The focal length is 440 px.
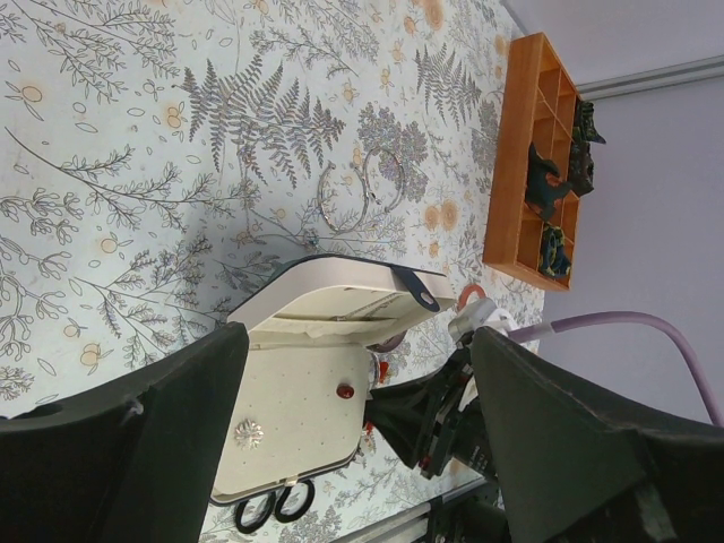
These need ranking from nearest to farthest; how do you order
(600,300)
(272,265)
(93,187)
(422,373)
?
(93,187) → (272,265) → (422,373) → (600,300)

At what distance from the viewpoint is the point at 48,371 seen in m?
0.248

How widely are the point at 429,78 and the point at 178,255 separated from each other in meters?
0.364

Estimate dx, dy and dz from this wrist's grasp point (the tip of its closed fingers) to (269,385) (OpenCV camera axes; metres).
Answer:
(-0.066, 0.061, 0.175)

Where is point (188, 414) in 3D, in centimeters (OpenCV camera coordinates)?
(-4.1, 3.2, 10.1)

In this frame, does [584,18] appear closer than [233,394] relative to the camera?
No

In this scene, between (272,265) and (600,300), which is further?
(600,300)

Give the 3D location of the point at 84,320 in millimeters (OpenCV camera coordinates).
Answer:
(-168, 26, 260)

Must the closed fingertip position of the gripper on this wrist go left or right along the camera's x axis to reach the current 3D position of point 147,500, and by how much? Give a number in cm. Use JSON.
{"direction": "left", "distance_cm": 3.8}

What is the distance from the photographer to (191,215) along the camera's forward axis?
30.6 cm

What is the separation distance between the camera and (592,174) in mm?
788

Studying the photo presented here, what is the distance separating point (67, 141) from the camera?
24.8cm

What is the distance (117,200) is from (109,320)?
0.245 ft

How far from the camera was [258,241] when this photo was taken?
34.9 cm

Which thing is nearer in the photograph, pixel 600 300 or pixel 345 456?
pixel 345 456

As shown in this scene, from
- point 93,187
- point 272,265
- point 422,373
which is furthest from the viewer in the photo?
point 422,373

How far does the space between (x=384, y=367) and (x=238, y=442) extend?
0.656 ft

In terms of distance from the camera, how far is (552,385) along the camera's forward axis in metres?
0.092

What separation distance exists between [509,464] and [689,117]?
0.926 metres

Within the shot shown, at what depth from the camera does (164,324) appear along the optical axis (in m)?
0.297

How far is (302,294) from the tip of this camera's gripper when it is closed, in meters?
0.104

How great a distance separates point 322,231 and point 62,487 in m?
0.347

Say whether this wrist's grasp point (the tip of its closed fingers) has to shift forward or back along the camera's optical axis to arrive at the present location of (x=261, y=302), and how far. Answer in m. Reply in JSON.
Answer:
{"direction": "forward", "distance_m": 0.107}

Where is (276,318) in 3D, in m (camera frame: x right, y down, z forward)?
(-0.059, 0.027, 0.298)

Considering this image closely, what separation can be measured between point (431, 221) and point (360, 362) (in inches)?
8.47

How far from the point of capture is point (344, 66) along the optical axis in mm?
407

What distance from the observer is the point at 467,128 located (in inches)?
22.99
